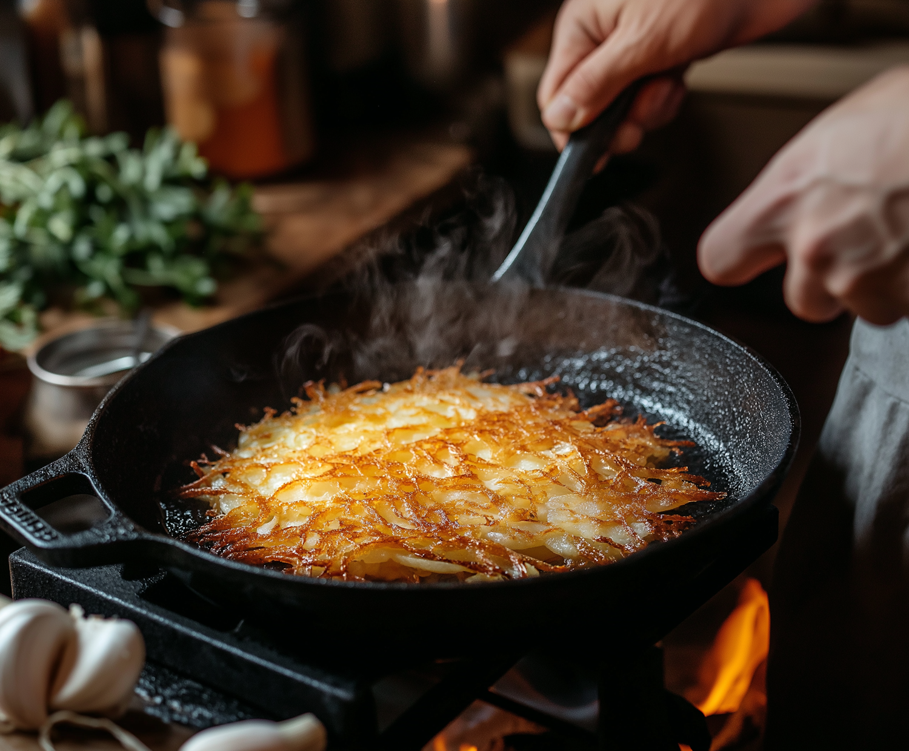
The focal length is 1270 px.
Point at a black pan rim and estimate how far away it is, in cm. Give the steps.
Location: (507, 583)
Opposite edges: (98, 485), (791, 458)
Size in pixels = √((791 - 98)² + (485 - 458)²) = 694 px
True size ≈ 22.2 cm
Distance from the camera = focal length · true size / size in pixels = 1270 · 22.2 / 694 = 40.6 cm
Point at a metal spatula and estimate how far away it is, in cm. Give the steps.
Location: (563, 195)
Opposite edges: (512, 281), (640, 79)
Size in pixels = √((640 - 512)² + (281 - 79)²) = 239 px
True size ≈ 10.8 cm
Distance from the camera = focal length · true size / size in pixels = 1270 · 10.8 / 239 = 57.4 cm
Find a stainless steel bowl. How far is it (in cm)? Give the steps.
Location: (80, 380)
Opposite edges: (25, 458), (134, 323)
Size in pixels = √((134 - 25)² + (458 - 323)²) = 174 px
True size ≈ 8.5 cm
Distance from the camera = focal length · true size / size in pixels = 1270 · 8.5 / 174 = 62.0 cm
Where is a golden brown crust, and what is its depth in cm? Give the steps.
Location: (442, 483)
Opposite edges: (183, 490), (722, 494)
Size in pixels = √((722 - 183)² + (494 - 490)²) = 539 px
True size ≈ 20.5 cm
Distance from the camera = focal length · true size / size in pixels = 1270 · 20.5 / 539 = 48.3 cm
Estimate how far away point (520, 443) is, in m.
0.507
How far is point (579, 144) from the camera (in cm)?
58.8
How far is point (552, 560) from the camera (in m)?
0.461
